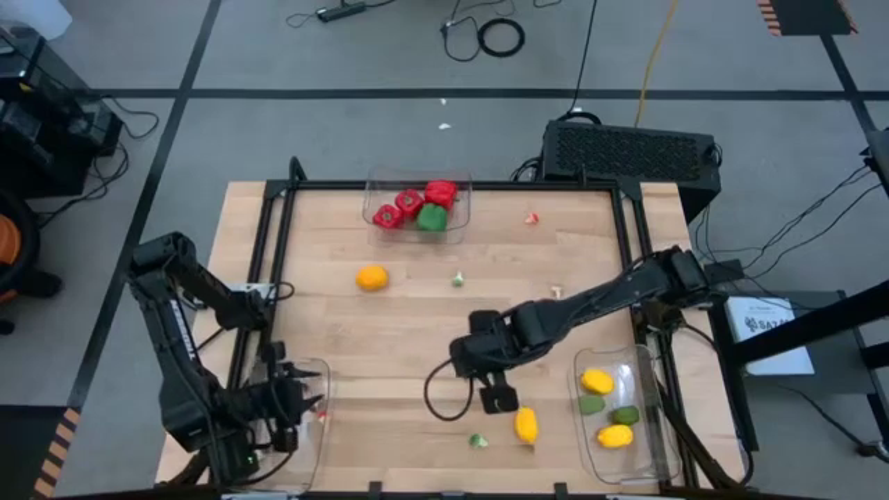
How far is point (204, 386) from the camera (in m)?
0.59
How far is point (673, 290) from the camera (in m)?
0.63
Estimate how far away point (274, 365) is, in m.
0.74
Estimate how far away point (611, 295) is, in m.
0.63
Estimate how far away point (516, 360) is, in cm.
65.2
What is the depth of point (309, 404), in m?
0.77
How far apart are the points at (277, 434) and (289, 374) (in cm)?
11.3
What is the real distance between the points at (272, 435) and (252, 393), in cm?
9.4
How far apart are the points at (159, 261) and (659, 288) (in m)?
0.74
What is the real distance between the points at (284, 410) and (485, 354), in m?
0.32
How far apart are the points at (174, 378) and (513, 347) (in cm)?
47.1
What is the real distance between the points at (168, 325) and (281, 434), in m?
0.25
